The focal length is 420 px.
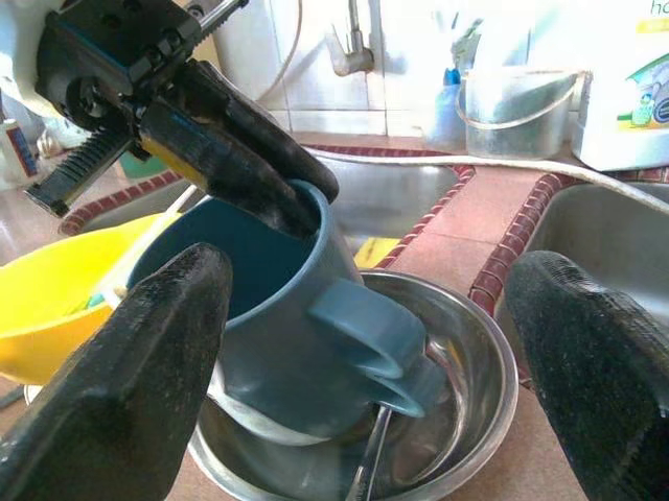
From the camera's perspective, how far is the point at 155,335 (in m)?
0.06

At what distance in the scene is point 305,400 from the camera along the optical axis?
0.505 ft

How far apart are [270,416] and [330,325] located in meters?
0.05

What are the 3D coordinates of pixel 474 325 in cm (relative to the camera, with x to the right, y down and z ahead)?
(6.6, 3.8, 19.7)

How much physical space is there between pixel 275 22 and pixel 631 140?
52.0cm

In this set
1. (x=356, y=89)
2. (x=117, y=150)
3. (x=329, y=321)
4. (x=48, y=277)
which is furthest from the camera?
(x=356, y=89)

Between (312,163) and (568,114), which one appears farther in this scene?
(568,114)

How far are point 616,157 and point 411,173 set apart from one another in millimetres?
218

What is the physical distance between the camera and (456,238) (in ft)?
1.09

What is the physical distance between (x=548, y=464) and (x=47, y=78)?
8.97 inches

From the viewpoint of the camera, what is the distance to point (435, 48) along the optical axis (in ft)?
1.77

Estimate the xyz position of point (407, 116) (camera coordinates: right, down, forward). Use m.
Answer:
(0.105, -0.185, 0.603)

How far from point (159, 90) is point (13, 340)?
0.13 metres

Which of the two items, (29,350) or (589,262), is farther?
(589,262)

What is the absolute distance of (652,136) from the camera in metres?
0.38

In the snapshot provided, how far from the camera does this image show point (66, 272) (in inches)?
10.38

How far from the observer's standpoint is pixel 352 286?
0.14 m

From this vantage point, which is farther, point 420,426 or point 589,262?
point 589,262

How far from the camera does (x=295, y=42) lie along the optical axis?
61.9 centimetres

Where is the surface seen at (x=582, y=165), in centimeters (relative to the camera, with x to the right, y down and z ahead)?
(25.4, -8.1, 42.6)

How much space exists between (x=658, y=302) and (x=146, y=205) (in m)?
0.62

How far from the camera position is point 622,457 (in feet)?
0.20

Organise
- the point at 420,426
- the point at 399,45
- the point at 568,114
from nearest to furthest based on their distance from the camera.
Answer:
the point at 420,426 → the point at 568,114 → the point at 399,45
